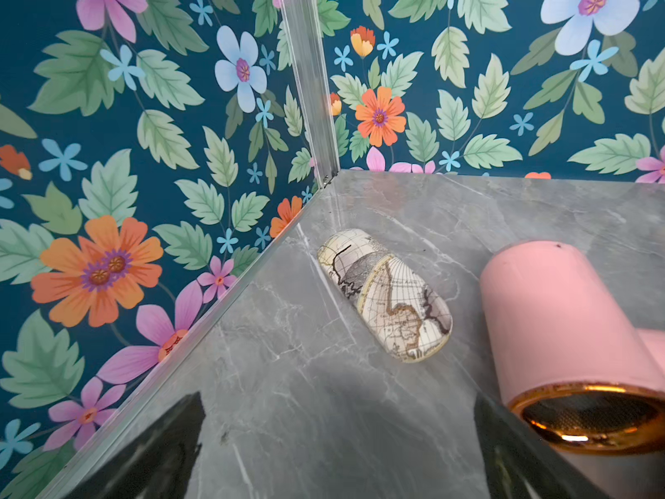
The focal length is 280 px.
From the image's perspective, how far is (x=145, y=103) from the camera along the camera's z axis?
290 mm

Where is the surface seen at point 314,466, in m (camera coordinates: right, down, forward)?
(-0.011, 0.134, 0.183)

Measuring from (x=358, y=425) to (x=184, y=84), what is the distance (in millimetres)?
364

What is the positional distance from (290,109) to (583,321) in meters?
0.466

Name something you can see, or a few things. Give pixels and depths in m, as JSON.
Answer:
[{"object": "map-print case", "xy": [385, 296], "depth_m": 0.233}, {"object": "pink dryer", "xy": [562, 327], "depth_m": 0.149}]

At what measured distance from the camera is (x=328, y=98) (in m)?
0.497

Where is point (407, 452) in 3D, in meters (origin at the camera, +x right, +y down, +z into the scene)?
(0.049, 0.123, 0.178)

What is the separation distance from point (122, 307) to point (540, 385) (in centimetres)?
35.6

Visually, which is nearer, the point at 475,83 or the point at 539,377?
the point at 539,377

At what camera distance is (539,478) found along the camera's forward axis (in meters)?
0.061

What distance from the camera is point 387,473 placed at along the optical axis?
17.2cm

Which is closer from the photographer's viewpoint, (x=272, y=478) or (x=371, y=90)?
(x=272, y=478)

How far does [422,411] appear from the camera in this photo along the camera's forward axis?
0.636 feet

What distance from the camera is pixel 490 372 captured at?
8.05 inches

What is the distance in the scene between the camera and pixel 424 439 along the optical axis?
0.181 metres

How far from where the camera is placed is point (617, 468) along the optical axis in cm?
15.2

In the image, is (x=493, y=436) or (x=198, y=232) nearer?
(x=493, y=436)

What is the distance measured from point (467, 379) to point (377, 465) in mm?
86
